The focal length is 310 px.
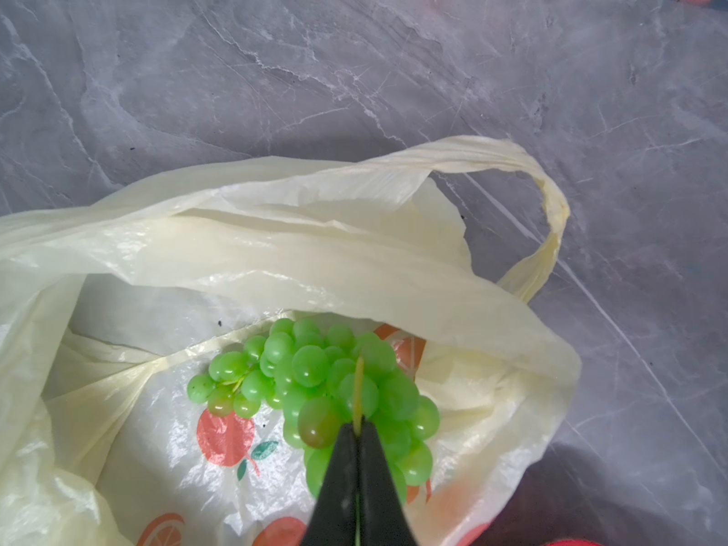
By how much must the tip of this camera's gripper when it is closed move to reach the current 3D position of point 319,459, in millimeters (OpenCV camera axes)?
(-7, -6, -20)

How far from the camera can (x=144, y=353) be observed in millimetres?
222

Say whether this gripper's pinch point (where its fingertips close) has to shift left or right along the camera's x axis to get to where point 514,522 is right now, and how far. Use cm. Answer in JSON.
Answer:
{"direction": "right", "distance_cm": 11.0}

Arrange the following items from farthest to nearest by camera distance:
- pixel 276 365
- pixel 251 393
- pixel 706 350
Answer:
pixel 706 350 > pixel 251 393 > pixel 276 365

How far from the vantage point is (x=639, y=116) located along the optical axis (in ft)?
0.903

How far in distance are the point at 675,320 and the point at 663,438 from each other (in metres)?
0.084

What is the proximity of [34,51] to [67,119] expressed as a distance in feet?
0.234

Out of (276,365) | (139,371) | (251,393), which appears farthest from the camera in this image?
(139,371)

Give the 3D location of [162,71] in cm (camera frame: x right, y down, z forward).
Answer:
(-17.6, -16.4, 25.4)

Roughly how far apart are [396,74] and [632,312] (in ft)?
0.863

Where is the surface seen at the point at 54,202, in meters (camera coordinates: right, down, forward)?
(-0.252, -0.053, 0.234)

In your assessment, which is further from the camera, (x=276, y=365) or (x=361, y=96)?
(x=361, y=96)

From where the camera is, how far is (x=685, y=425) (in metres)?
0.241

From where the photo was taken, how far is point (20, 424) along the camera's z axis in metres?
0.166

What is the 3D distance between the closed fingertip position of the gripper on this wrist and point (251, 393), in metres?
0.122

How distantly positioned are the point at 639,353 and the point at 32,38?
562 mm

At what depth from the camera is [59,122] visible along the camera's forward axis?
0.243 meters

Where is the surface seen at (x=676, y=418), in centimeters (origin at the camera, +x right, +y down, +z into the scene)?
(23.1, 10.1, 24.2)

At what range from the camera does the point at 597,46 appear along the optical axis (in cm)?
28.3

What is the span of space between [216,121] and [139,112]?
0.067 meters

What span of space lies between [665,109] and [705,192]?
2.93 inches

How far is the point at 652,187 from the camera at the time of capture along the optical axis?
26.6 cm

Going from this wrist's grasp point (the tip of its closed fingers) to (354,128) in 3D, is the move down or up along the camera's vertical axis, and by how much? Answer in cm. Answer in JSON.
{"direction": "up", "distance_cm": 16.3}

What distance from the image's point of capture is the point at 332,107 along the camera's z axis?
0.849ft

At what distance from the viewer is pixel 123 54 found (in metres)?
0.254

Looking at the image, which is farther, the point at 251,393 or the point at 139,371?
the point at 139,371
